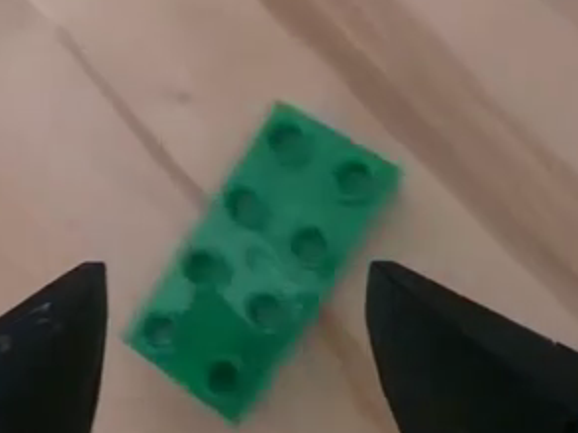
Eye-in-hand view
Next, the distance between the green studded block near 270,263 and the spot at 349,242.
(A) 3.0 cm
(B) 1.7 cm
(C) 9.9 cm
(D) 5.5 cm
B

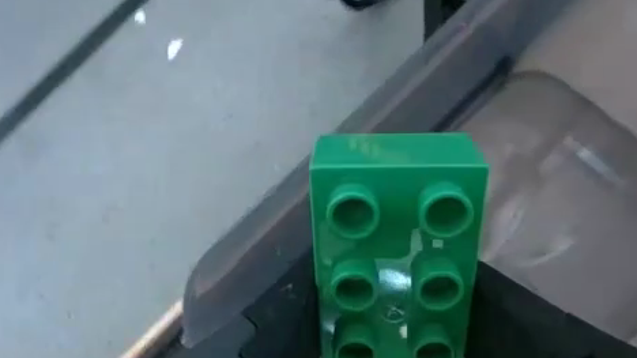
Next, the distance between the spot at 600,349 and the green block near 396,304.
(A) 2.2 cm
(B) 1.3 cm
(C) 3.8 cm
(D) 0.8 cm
C

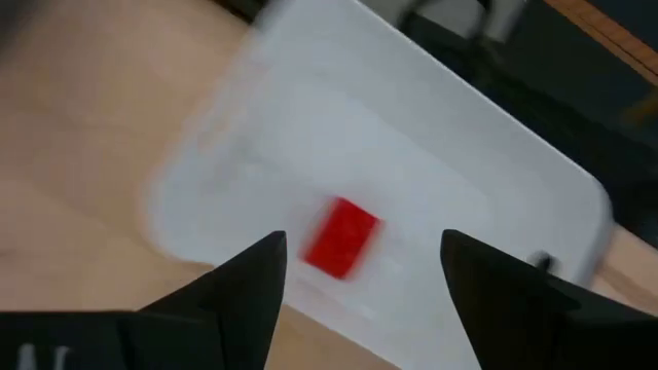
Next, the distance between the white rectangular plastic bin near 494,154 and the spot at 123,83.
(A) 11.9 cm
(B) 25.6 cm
B

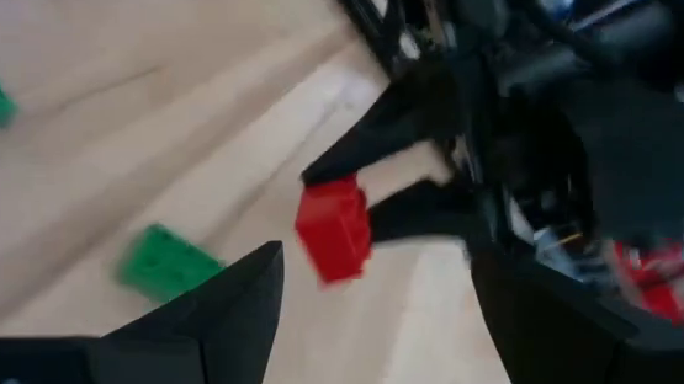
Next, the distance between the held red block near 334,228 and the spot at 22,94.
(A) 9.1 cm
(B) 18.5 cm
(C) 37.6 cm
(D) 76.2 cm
B

